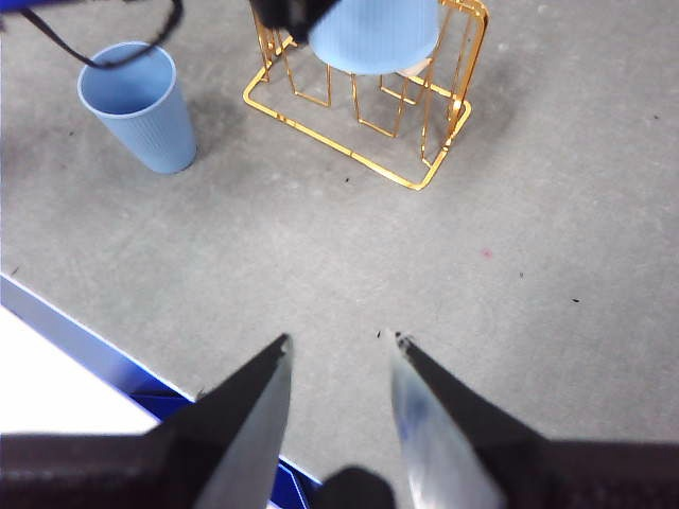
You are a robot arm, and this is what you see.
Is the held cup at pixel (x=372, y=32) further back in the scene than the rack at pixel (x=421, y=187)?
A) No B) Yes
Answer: A
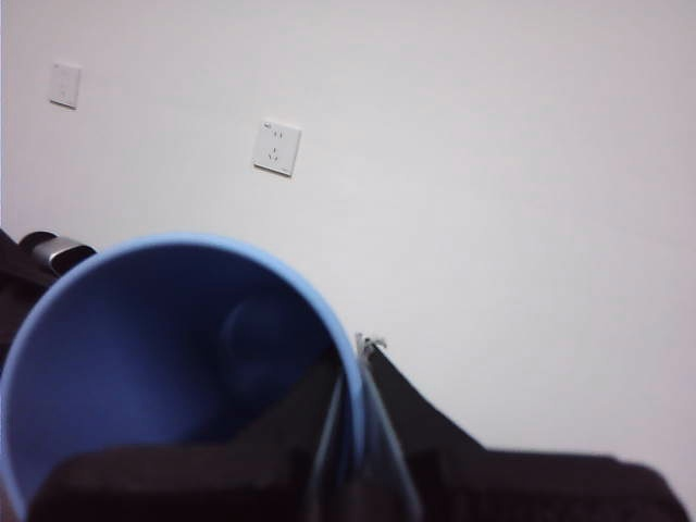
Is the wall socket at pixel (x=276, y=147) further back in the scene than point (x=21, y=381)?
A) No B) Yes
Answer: B
